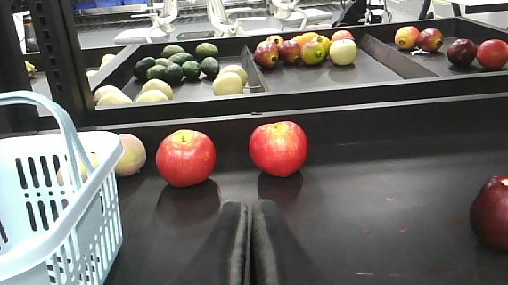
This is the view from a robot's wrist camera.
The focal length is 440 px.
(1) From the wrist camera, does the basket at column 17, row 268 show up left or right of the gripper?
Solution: left
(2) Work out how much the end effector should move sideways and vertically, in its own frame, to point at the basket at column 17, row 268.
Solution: 170 millimetres to the left and 151 millimetres down
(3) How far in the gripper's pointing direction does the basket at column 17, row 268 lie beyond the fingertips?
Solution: 175 millimetres
